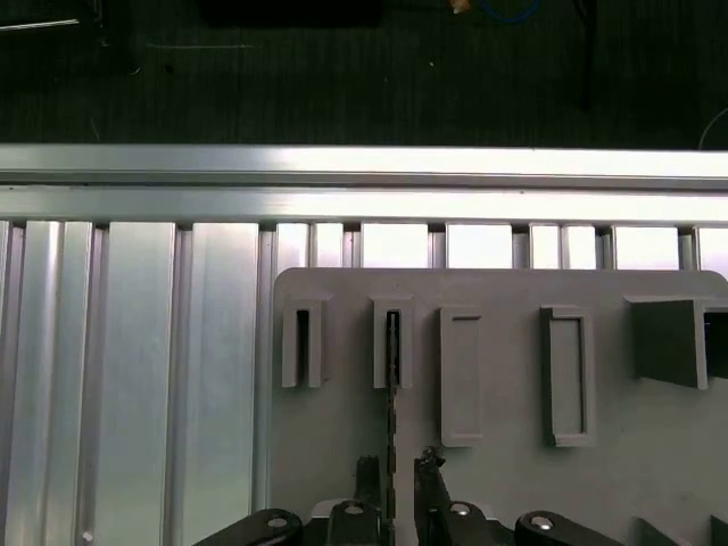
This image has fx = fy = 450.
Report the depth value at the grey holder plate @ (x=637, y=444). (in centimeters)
Approx. 19.8 centimeters
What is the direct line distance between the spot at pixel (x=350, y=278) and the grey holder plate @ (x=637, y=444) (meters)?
Approx. 0.147 meters
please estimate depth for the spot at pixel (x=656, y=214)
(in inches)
Approx. 8.4 inches
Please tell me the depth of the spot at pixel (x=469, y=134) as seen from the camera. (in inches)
Approx. 40.8 inches
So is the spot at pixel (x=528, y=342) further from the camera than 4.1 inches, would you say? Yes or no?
Yes
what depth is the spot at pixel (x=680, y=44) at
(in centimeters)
Approx. 106.9 centimeters
